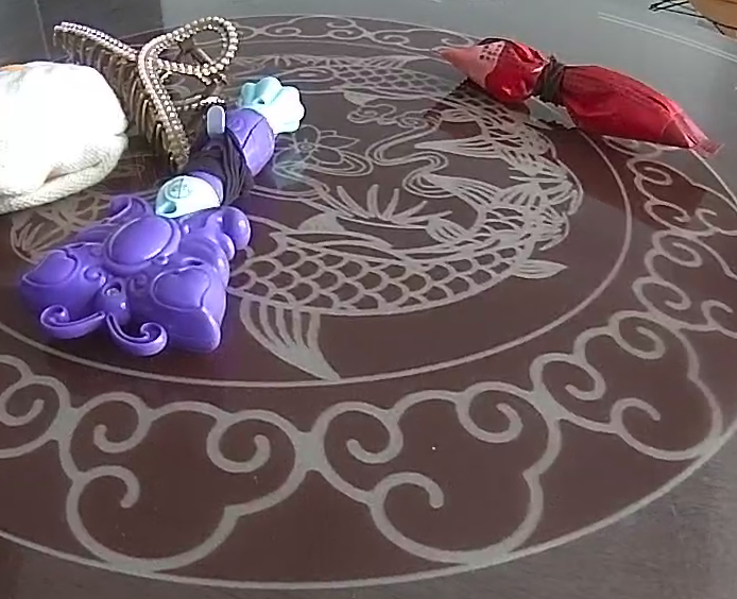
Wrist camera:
Judge whether point (521,588) lies more than 300 millimeters away from the camera. (yes/no)
Answer: no
From where this photo was taken, how far away is point (198,446)?
Answer: about 139 millimeters
distance camera point (472,82)
Answer: about 299 millimeters
In three-dimensional space, how far apart are point (532,574) and point (504,565)?
Answer: about 6 millimeters
Please identify which of point (609,410) and point (619,522) is nearest the camera.
Answer: point (619,522)
